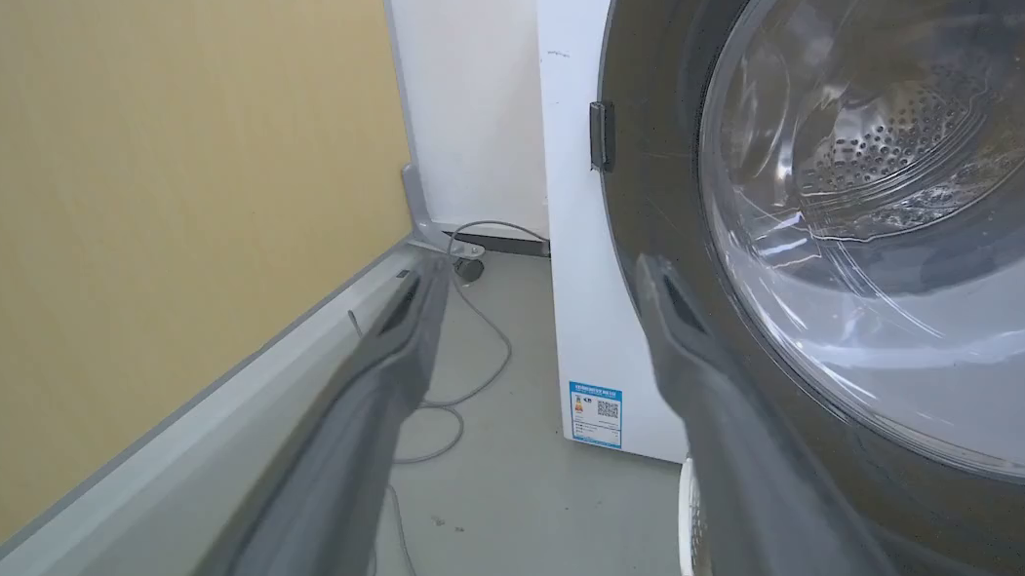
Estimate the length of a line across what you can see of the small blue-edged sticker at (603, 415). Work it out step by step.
Real size ≈ 6.6 cm
Opposite edges: (571, 414), (621, 416)
Size in pixels = √((621 - 571)² + (416 - 414)²) = 50 px
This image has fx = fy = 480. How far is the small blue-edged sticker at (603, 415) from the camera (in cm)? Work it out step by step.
Depth = focal length · real size / size in pixels = 480 · 6.6 / 50 = 63.4 cm
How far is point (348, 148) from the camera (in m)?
0.946
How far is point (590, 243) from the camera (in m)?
0.497
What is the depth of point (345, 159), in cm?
94.1
